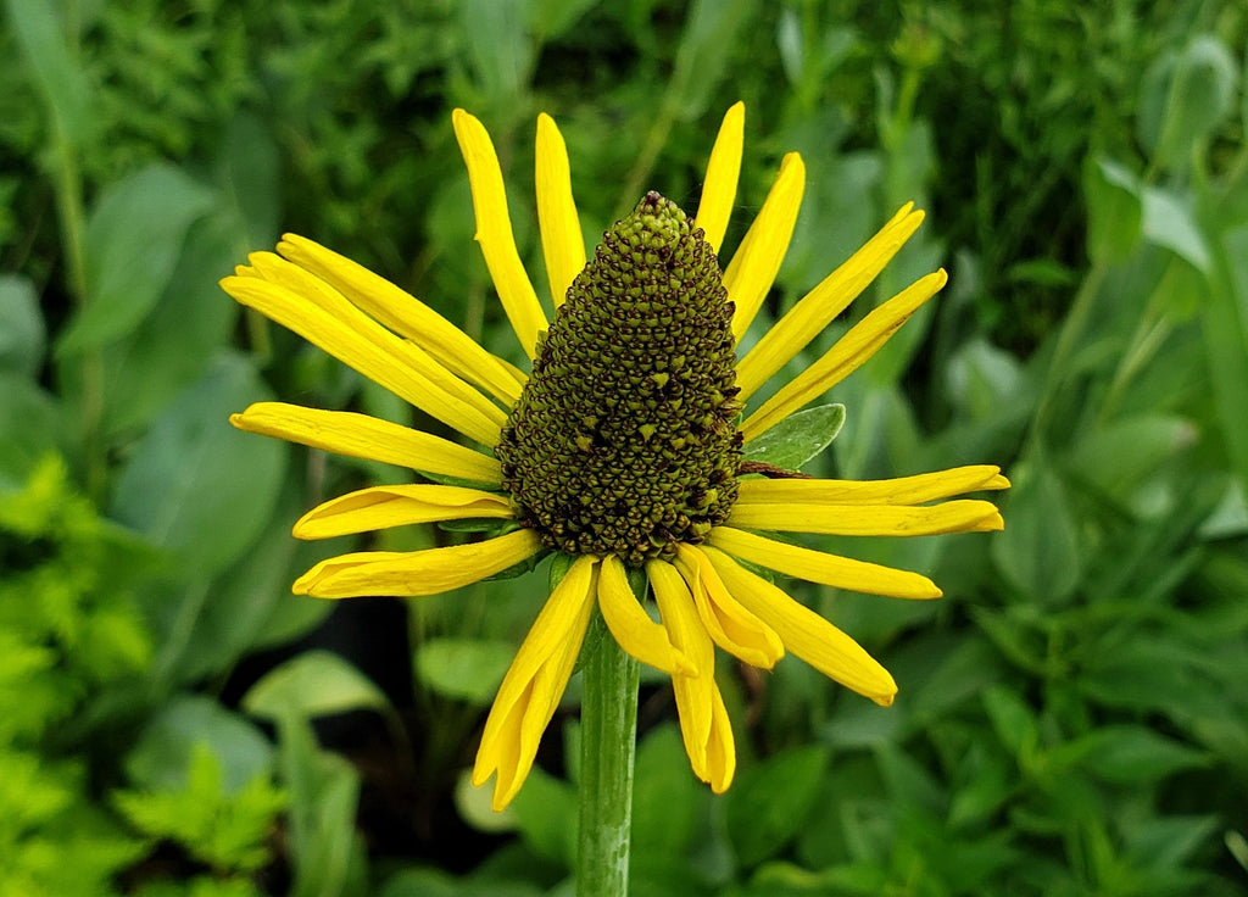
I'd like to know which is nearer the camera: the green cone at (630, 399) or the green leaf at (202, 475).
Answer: The green cone, I think.
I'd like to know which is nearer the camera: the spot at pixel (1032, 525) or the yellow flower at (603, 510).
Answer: The yellow flower at (603, 510), I think.
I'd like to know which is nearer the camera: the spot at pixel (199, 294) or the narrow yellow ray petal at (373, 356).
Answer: The narrow yellow ray petal at (373, 356), I think.
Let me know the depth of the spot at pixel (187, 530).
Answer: It's 15.6 in away.
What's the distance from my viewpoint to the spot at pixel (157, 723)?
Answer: About 15.4 in.
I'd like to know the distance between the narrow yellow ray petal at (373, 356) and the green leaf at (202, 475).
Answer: 8.2 in or so.
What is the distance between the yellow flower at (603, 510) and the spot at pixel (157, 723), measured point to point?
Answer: Just about 8.5 in.
